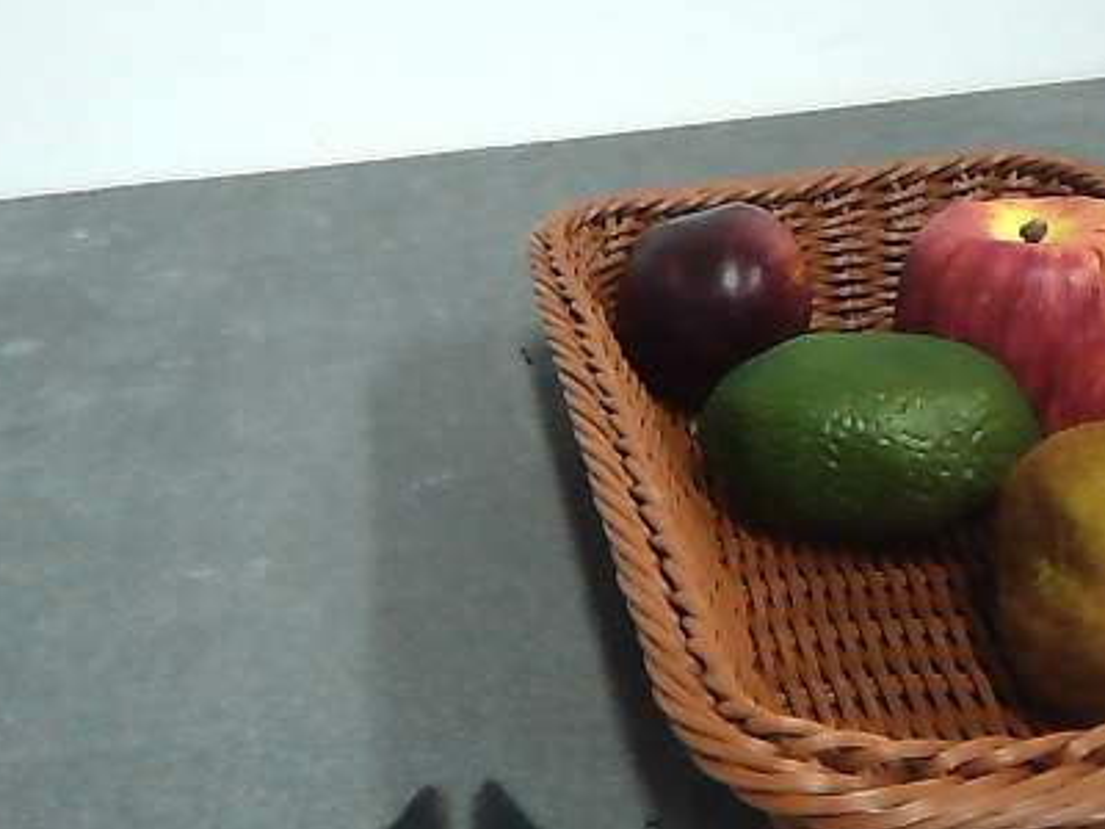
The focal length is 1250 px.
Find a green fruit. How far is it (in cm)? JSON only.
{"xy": [849, 435], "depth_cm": 30.8}
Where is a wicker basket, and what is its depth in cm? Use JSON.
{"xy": [832, 678], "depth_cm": 29.4}
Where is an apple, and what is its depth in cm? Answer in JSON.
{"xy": [1045, 283], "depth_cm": 32.9}
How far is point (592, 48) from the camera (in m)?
0.681
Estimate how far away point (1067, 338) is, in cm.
32.8
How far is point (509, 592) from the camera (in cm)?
35.3
